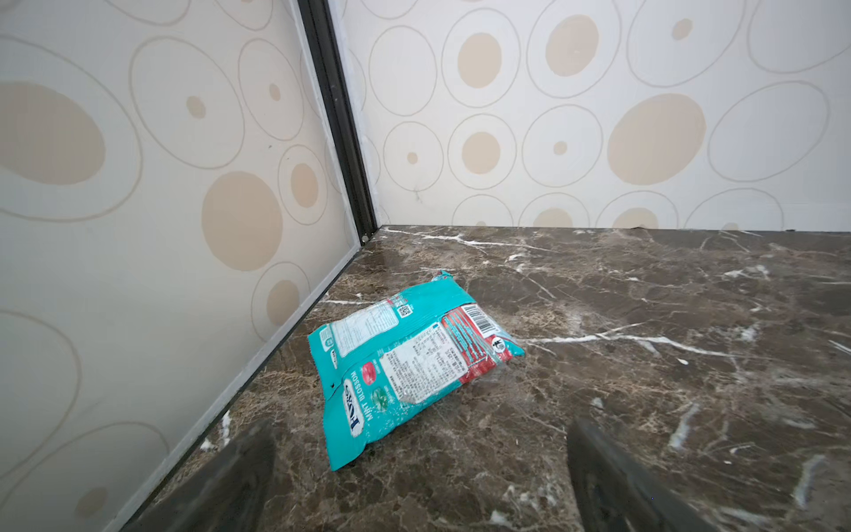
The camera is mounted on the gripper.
Is the teal packet less than 80 mm away from the gripper tips or not? (Y/N)
=> N
